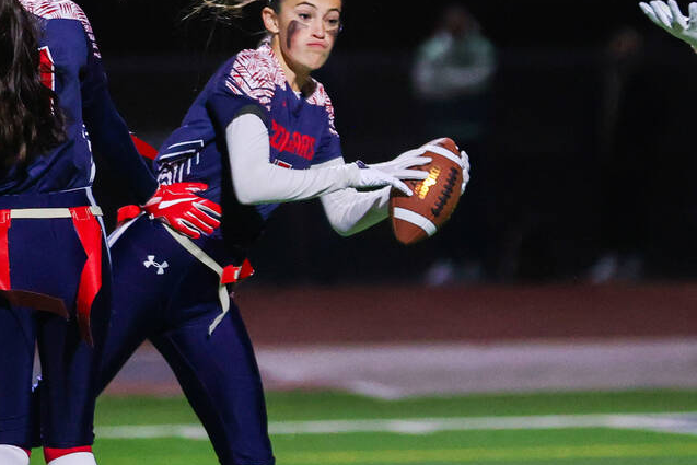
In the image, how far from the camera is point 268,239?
44103mm

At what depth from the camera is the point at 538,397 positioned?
105 ft

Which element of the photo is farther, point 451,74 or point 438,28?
point 438,28

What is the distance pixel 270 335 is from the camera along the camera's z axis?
3743cm

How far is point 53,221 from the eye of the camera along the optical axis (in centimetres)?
1286

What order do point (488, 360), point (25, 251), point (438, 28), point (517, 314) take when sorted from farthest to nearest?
point (438, 28), point (517, 314), point (488, 360), point (25, 251)

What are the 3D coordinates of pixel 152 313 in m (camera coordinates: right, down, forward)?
(-0.60, 0.25, 13.73)

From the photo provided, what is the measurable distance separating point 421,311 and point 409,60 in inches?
215

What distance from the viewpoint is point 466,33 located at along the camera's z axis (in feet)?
138

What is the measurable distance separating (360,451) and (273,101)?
12.6 metres

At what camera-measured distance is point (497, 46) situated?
56344 millimetres

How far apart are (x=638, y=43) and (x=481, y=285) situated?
2.93m

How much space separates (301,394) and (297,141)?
60.0 feet

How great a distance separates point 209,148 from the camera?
45.4ft

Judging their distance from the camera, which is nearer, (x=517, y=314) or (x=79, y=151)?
(x=79, y=151)

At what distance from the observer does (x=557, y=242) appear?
44680 millimetres

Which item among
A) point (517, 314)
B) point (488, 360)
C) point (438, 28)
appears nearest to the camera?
point (488, 360)

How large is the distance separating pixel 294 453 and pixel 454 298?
16.1 metres

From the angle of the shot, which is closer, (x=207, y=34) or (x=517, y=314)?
(x=207, y=34)

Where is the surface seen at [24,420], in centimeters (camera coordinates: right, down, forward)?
(-95, 55, 1304)

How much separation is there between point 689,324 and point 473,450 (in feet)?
39.4

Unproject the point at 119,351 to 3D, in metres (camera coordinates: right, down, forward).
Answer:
(-0.71, 0.37, 13.73)

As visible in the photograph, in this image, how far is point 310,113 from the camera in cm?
1394
